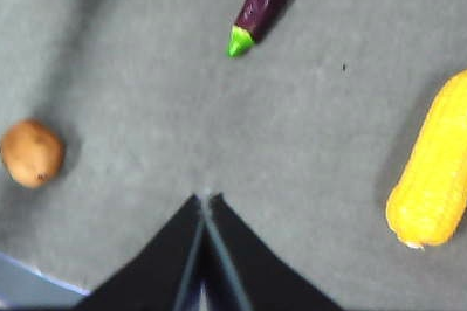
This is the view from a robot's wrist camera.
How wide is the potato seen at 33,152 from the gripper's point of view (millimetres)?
82
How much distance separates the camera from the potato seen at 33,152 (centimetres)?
58.0
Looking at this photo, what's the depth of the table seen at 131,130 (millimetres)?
583
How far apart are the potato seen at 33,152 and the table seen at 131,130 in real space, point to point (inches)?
4.3
